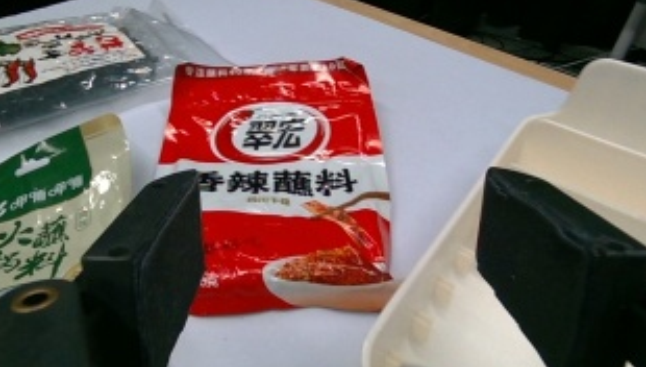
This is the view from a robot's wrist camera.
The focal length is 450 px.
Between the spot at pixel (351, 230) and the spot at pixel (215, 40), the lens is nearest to the spot at pixel (351, 230).
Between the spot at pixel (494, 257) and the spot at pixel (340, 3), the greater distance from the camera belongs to the spot at pixel (340, 3).
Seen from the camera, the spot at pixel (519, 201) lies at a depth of 0.085 meters.
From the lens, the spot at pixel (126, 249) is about 0.066 meters away.
